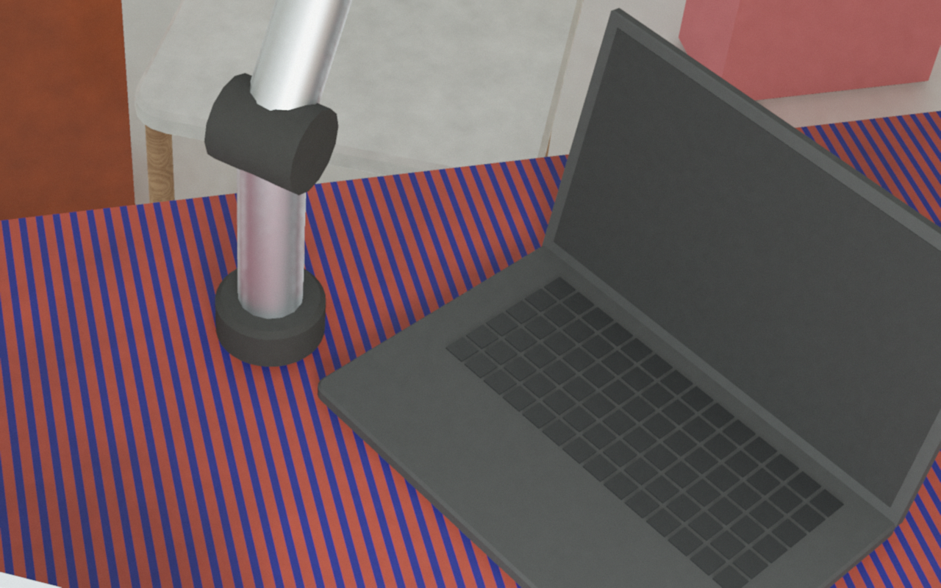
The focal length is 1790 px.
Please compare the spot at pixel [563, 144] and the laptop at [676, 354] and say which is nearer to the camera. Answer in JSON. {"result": "laptop at [676, 354]"}
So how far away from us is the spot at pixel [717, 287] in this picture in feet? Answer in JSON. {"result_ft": 3.9}
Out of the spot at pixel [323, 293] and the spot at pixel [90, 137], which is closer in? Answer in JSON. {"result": "spot at pixel [323, 293]"}
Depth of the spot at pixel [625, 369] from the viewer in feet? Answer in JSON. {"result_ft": 4.0}
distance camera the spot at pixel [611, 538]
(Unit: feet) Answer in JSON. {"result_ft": 3.7}
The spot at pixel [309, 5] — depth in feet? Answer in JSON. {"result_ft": 3.5}
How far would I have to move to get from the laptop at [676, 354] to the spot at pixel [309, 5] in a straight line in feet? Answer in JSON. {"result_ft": 1.2}
